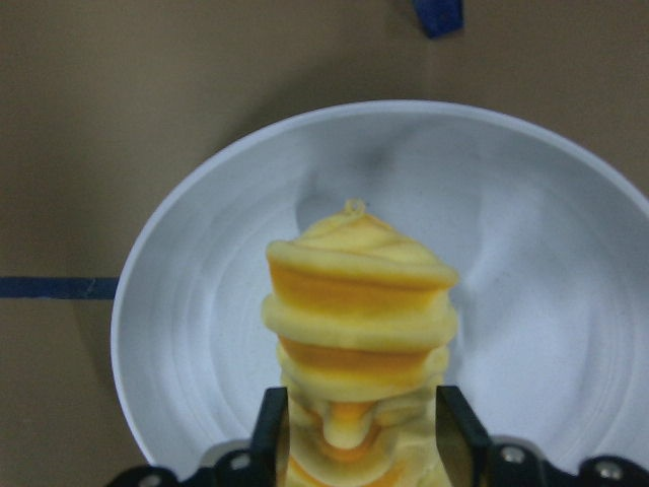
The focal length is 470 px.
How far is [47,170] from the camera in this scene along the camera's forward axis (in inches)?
6.97

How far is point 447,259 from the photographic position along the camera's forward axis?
0.169 metres

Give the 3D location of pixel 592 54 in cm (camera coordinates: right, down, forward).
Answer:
(8.0, -5.7, 14.2)

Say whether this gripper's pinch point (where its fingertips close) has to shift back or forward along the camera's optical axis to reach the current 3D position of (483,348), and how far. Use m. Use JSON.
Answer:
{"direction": "forward", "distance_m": 0.020}

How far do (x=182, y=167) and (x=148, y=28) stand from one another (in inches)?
1.83

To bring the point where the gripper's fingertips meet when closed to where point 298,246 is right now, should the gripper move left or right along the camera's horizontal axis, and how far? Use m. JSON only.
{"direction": "left", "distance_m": 0.020}

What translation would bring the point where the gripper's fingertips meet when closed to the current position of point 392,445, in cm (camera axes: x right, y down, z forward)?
(0.9, 0.6, -1.2)

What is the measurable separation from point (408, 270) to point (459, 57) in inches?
2.77

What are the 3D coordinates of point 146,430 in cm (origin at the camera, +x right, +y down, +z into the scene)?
(-7.0, 7.3, 18.3)

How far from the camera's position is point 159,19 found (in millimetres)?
153

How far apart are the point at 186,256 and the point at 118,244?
37 millimetres

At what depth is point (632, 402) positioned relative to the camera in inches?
6.55

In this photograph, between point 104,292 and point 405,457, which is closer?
point 405,457

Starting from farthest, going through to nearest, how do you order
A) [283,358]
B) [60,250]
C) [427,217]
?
[60,250], [427,217], [283,358]

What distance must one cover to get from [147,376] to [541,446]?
0.520 feet

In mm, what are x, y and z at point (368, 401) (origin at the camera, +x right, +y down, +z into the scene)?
(12, 45, 134)

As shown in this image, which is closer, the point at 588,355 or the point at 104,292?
the point at 588,355

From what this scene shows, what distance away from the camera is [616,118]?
0.147 meters

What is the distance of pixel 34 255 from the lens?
0.191 metres

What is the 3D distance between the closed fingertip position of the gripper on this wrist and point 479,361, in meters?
0.054

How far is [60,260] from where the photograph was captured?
191 millimetres

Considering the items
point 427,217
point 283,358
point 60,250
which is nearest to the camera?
point 283,358

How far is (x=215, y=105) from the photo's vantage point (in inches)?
6.33

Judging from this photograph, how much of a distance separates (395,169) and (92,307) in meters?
0.138

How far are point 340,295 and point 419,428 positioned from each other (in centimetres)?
5.7

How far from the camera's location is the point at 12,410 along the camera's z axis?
22.4 centimetres

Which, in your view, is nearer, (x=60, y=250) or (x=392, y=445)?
(x=392, y=445)
